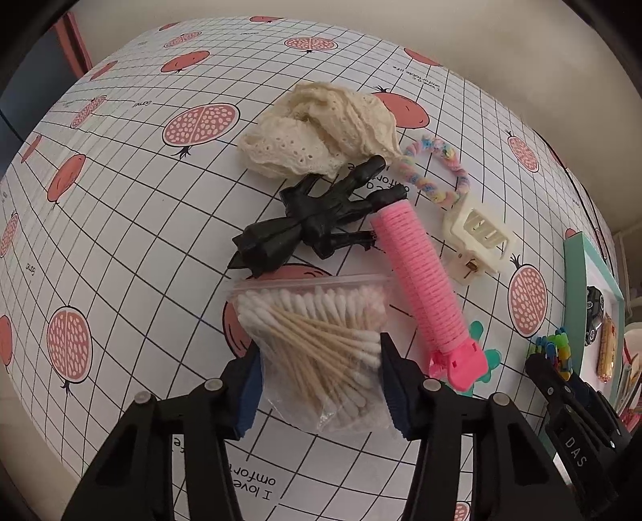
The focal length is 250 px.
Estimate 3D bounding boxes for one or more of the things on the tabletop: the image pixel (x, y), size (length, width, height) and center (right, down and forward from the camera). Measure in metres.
- cream fabric scrunchie: [318, 127], [0.104, 0.076, 0.053], [0.003, -0.084, 0.146] m

